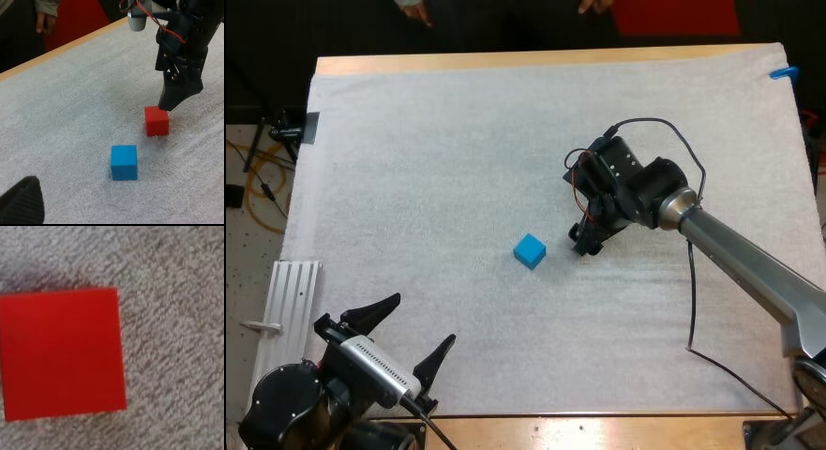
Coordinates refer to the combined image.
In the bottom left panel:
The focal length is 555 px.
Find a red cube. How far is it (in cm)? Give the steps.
Location: (60, 352)
Endpoints: (56, 291), (66, 416)
Apparent size = sqrt((66 - 56)^2 + (416 - 291)^2) = 125 px
Physical size: about 4.0 cm
Distance = focal length * physical size / apparent size = 555 * 4.0 / 125 = 17.8 cm
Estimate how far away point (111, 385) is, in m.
0.180
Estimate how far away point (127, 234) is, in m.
0.220
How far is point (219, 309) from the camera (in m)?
0.222
